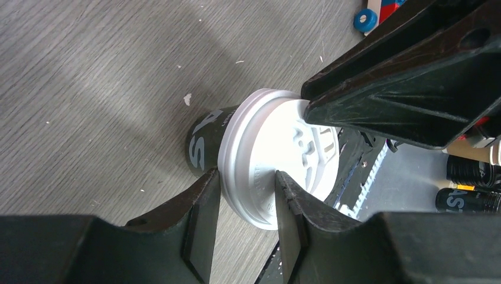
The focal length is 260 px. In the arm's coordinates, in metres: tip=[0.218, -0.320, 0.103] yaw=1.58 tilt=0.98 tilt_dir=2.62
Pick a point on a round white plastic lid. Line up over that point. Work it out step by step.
Round white plastic lid: pixel (272, 142)
Where the gripper would land: (246, 174)
Offset right in the picture ≈ 0.005 m
Offset up in the picture ≈ 0.019 m
Picture right, in the arm's axes = (cos(yaw), sin(yaw)) = (cos(1.58), sin(1.58)) = (-0.009, 1.000)
Picture up, in the arm's axes = (-sin(yaw), cos(yaw)) = (-1.000, -0.009)
Move = offset right × picture right + offset up × picture up = 0.005 × (-0.009, 1.000) + 0.019 × (-1.000, -0.009) = (-0.019, 0.005) m
Goal = tip + move = (0.218, -0.320) + (-0.019, 0.005) = (0.199, -0.315) m
Distance to move = √((-0.019)² + 0.005²) = 0.01965 m
Lined up before the move (within 0.02 m)? 0.01965 < 0.02, so yes
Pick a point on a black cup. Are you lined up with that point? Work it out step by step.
Black cup: pixel (205, 132)
Where the gripper would land: (246, 174)
Offset right in the picture ≈ -0.001 m
Offset up in the picture ≈ 0.023 m
Picture right, in the arm's axes = (cos(yaw), sin(yaw)) = (cos(1.58), sin(1.58)) = (-0.009, 1.000)
Picture up, in the arm's axes = (-sin(yaw), cos(yaw)) = (-1.000, -0.009)
Move = offset right × picture right + offset up × picture up = -0.001 × (-0.009, 1.000) + 0.023 × (-1.000, -0.009) = (-0.023, -0.001) m
Goal = tip + move = (0.218, -0.320) + (-0.023, -0.001) = (0.195, -0.321) m
Distance to move = √((-0.023)² + (-0.001)²) = 0.023 m
Lined up (within 0.02 m)? 0.023 ≥ 0.02, so no
